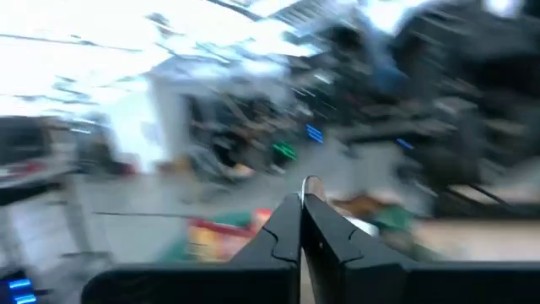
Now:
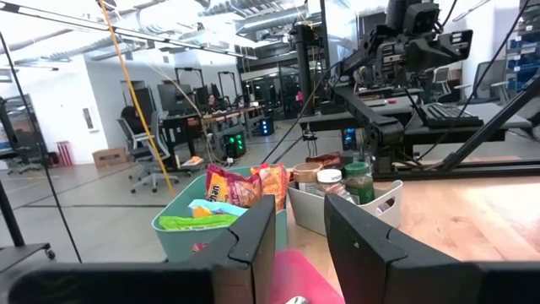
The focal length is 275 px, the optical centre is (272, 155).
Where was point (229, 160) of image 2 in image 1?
[279, 170]
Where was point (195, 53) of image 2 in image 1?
[245, 65]
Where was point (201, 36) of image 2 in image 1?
[252, 49]
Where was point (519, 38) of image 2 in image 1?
out of view
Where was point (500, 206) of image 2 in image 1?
out of view
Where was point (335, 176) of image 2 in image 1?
hidden
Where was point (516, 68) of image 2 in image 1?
out of view
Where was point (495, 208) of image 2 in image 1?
out of view
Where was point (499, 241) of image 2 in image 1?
out of view
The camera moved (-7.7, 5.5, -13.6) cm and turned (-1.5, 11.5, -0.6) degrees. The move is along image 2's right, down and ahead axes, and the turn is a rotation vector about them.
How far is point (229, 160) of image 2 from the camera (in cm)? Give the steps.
Same point in image 1: (279, 170)
Lens distortion: small
Without the rotation = (279, 170) rotated by (1.5, -11.5, 0.6) degrees = (223, 163)
Parallax in x = 223 - 229 = -6 px, too small to triangulate
Estimated depth ≈ 462.1 cm
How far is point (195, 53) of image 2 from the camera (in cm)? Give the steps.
Same point in image 1: (245, 65)
Lens distortion: small
Without the rotation = (245, 65) rotated by (1.5, -11.5, 0.6) degrees = (188, 52)
Parallax in x = 188 - 195 = -7 px, too small to triangulate
Estimated depth ≈ 573.7 cm
